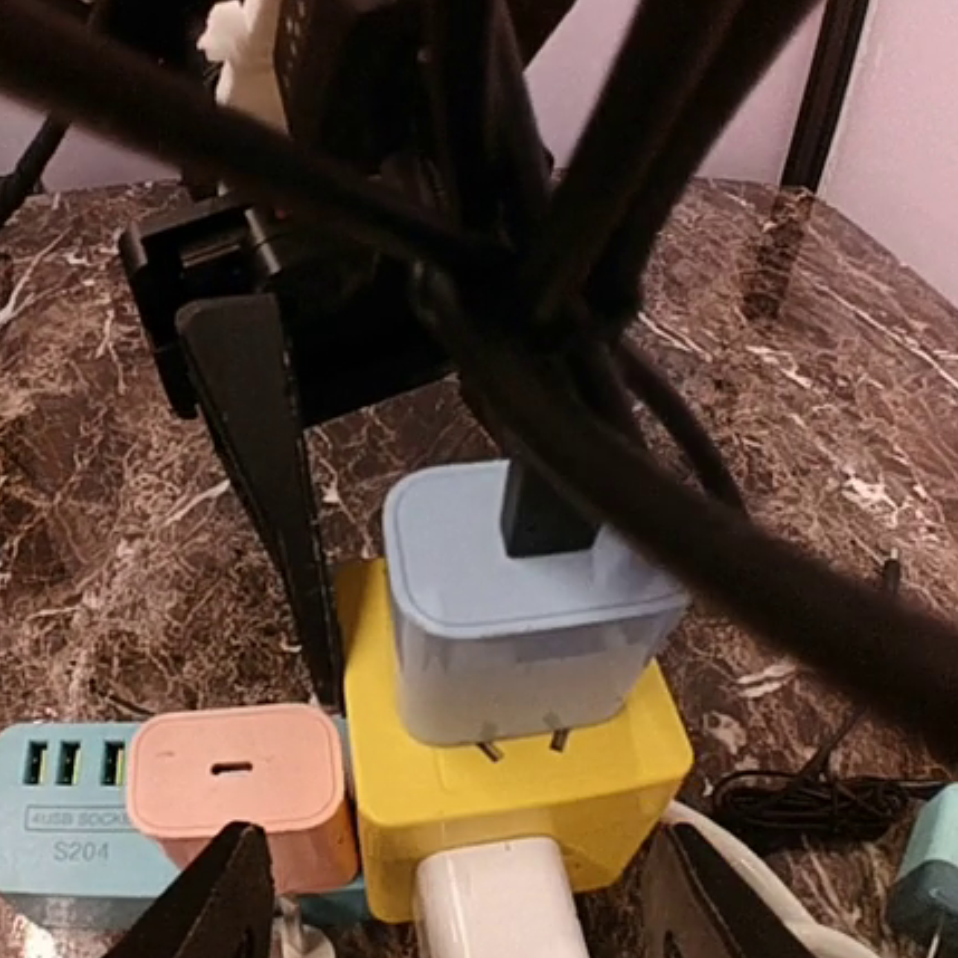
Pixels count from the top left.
Q1. One person says the teal power strip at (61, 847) is left of the yellow cube socket in the camera view; another says right. Which word did the correct person use: left or right?
A1. left

Q2. Placing cropped thumbnails of the teal power strip and the yellow cube socket side by side in their original left-to-right order, which would be at the right end, the yellow cube socket or the teal power strip?
A2. the yellow cube socket

